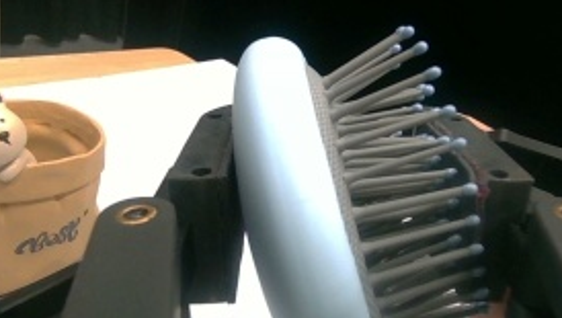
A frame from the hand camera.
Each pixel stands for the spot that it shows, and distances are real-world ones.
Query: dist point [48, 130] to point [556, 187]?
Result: About 25.6 centimeters.
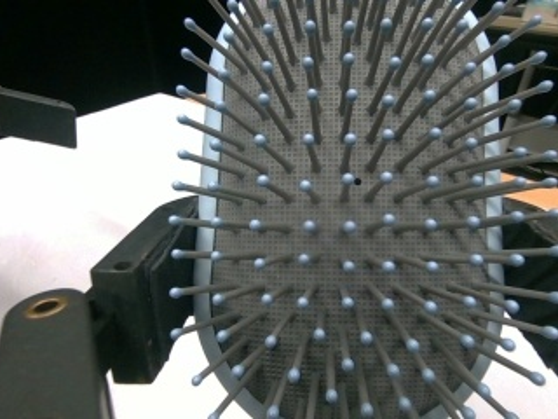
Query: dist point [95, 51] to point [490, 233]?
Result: About 138.1 centimeters.
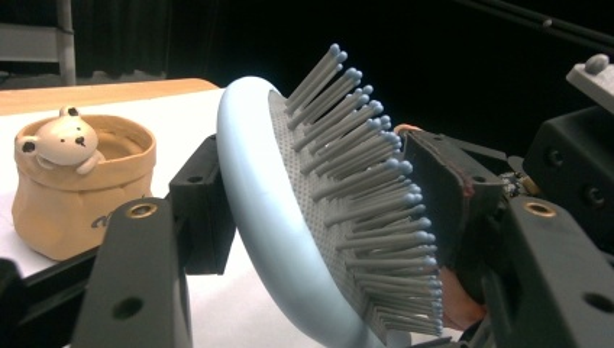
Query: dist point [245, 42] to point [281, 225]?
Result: About 155.4 centimeters.
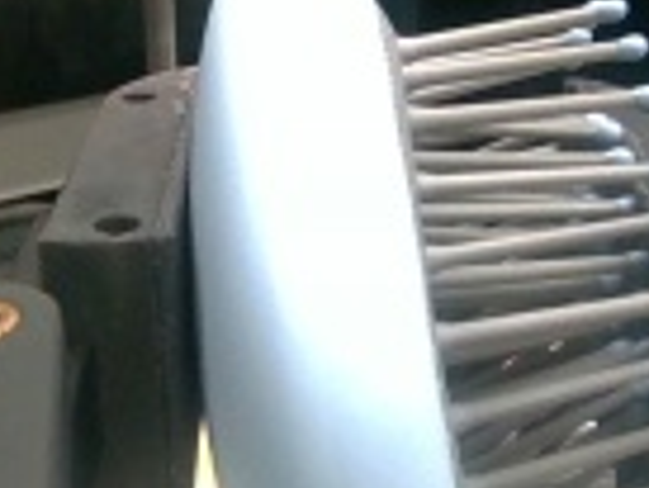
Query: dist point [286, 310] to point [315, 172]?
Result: About 1.2 centimeters.
